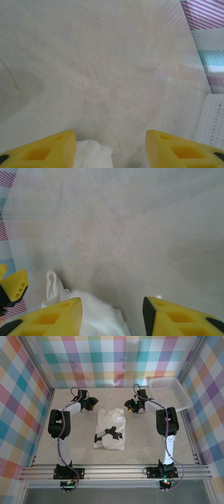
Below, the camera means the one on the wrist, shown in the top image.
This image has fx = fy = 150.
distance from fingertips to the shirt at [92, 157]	9.7cm
